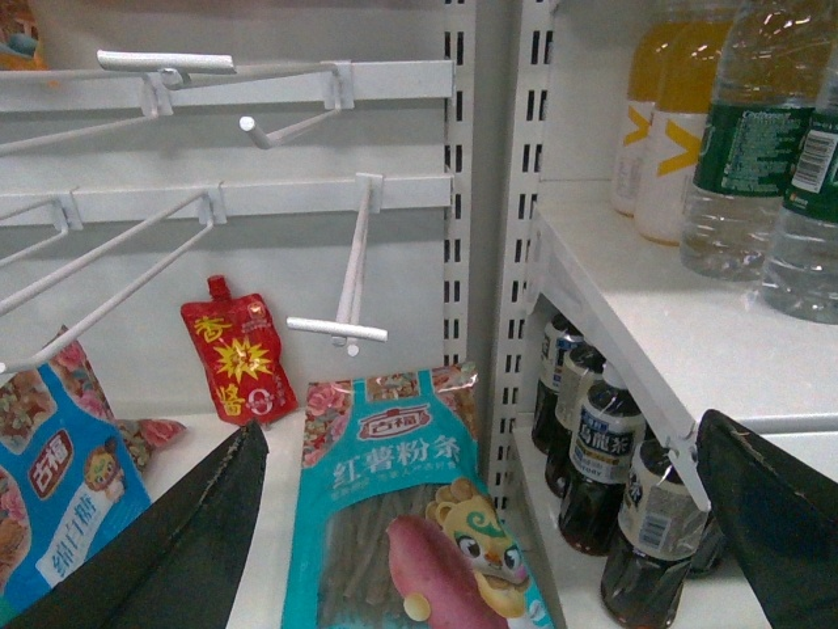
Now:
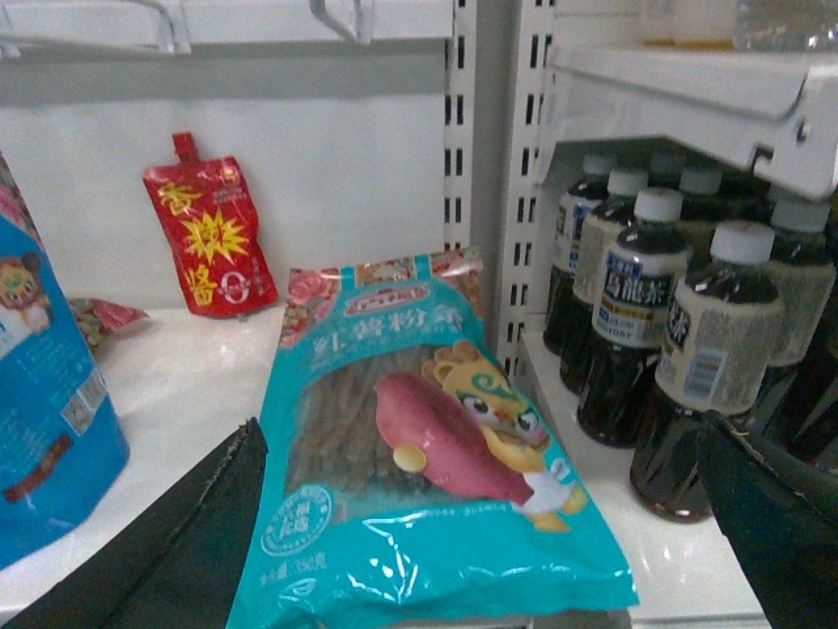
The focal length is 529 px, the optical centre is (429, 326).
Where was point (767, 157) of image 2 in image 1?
[676, 454]
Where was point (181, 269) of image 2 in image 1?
[213, 384]
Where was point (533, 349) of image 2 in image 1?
[522, 445]
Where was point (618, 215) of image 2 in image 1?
[592, 364]
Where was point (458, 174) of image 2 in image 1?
[456, 301]
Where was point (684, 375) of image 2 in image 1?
[638, 528]
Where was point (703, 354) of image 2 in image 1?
[653, 517]
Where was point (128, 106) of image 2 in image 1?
[170, 257]
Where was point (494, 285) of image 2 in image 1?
[488, 384]
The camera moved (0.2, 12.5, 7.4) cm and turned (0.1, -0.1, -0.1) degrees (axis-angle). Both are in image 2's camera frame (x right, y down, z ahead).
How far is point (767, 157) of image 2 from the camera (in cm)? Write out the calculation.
Same point in image 1: (676, 454)
Lens distortion: small
Corrected for the turn = (676, 454) rotated by (-0.1, 0.1, 0.1) degrees = (677, 456)
Disparity in y = 456 - 157 = 299 px
Pixels from centre = 456 - 326 = 130 px
Depth = (focal length · move down - pixels from centre · move ahead) / disparity = (529 · 12.5 - 130 · 7.4) / 299 = (6612.5 - 962) / 299 = 5650.5 / 299 = 18.9 cm
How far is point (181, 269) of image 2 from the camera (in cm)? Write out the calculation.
Same point in image 1: (213, 384)
Lens distortion: small
Corrected for the turn = (213, 384) rotated by (-0.1, 0.1, 0.1) degrees = (214, 385)
Disparity in y = 385 - 269 = 116 px
Pixels from centre = 385 - 326 = 59 px
Depth = (focal length · move down - pixels from centre · move ahead) / disparity = (529 · 12.5 - 59 · 7.4) / 116 = (6612.5 - 436.6) / 116 = 6175.9 / 116 = 53.2 cm
